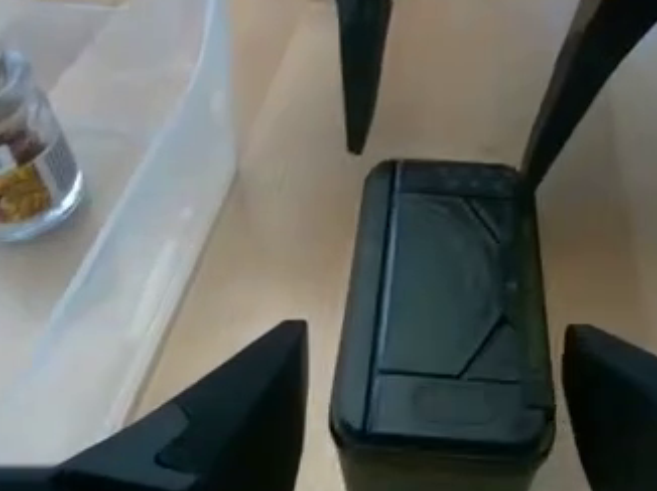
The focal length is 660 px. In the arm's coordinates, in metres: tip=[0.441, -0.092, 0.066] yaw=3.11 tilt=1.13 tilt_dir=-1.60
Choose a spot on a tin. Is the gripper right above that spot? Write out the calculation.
Tin: pixel (442, 329)
Going straight down, the gripper lands at: (420, 355)
Error right in the picture ~ 0.002 m
Error up in the picture ~ -0.005 m (measured parallel to the ground, though from here the point appears above the landing spot)
Picture right, in the arm's axes = (cos(yaw), sin(yaw)) = (cos(3.11), sin(3.11)) = (-1.000, 0.032)
Picture up, in the arm's axes = (-sin(yaw), cos(yaw)) = (-0.032, -1.000)
Move = error right * picture right + error up * picture up = 0.002 * (-1.000, 0.032) + (-0.005) * (-0.032, -1.000) = (-0.002, 0.005) m
New position = tip + move = (0.441, -0.092) + (-0.002, 0.005) = (0.439, -0.087) m
Distance to move = sqrt((-0.002)**2 + 0.005**2) = 0.005 m
Lined up (within 0.02 m)? 0.005 < 0.02, so yes
